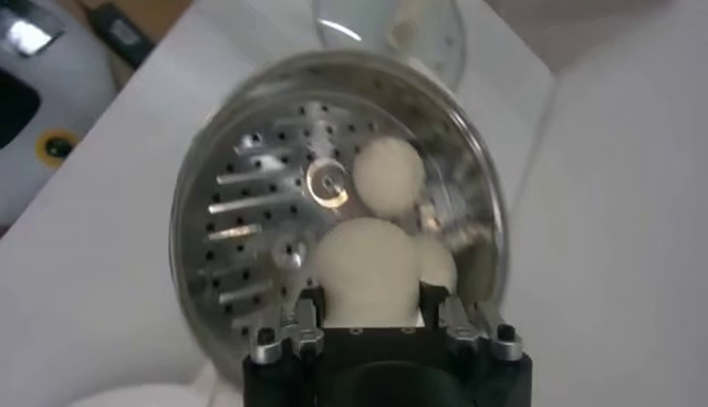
### does the point at [303, 350] sit closer to the lens than the point at [604, 244] does
A: No B: Yes
B: Yes

### Okay, how far behind the point at [21, 363] does the point at [600, 273] sit?
A: 15.5 in B: 26.5 in C: 5.3 in D: 9.1 in
C: 5.3 in

### I'm checking: the point at [141, 233] further than 20 in from the camera?
A: No B: Yes
A: No

### How far does the camera sit from the point at [513, 274]?
A: 8.2 in B: 23.5 in C: 4.9 in D: 13.9 in
B: 23.5 in

### I'd like the distance from the camera to the point at [658, 257].
A: 17.3 in B: 10.4 in
A: 17.3 in

